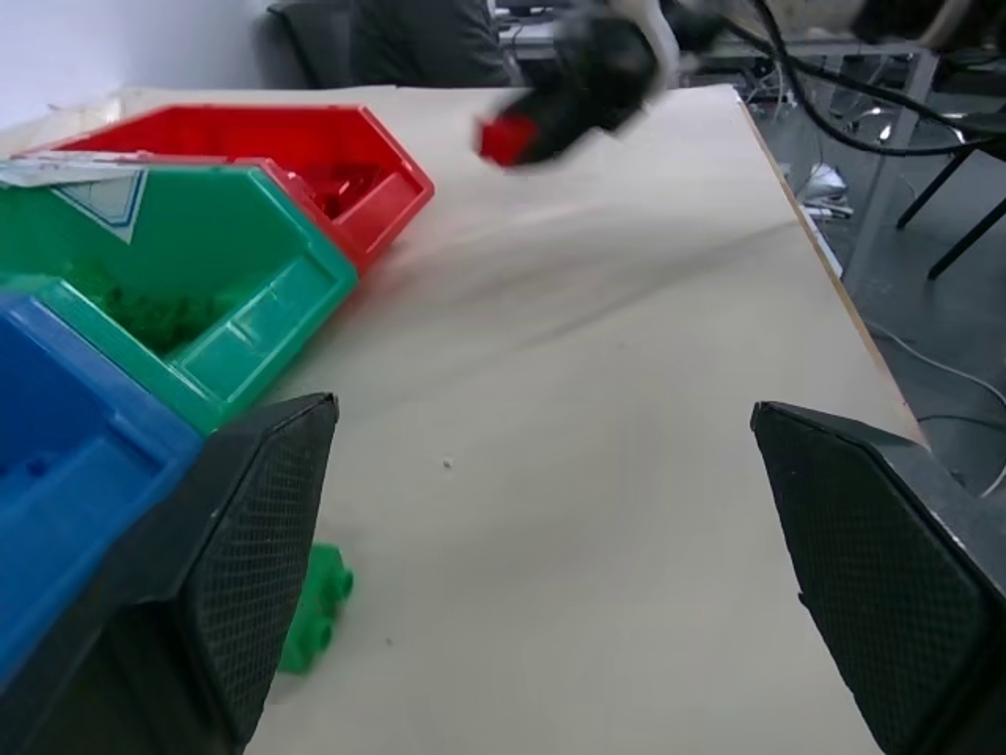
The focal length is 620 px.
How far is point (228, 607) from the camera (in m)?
0.063
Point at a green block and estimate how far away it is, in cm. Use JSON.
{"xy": [326, 589], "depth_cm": 16.6}
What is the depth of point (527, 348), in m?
0.279
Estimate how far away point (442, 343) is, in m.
0.285
